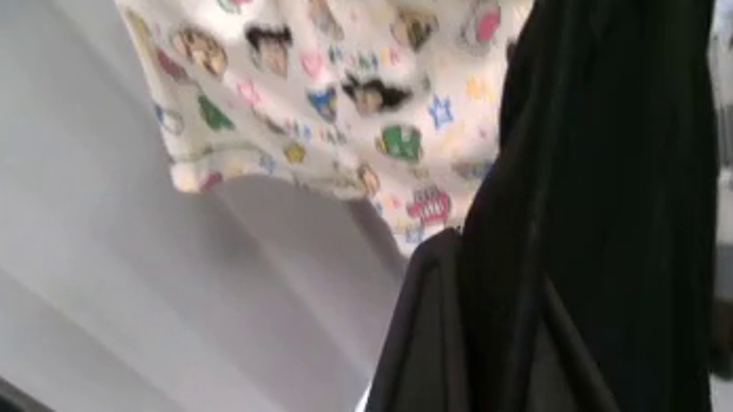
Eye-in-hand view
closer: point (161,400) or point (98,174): Point (98,174)
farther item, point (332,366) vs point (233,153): Point (332,366)
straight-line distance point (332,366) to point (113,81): 63 cm
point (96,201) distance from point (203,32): 32 cm
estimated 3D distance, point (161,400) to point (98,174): 37 cm
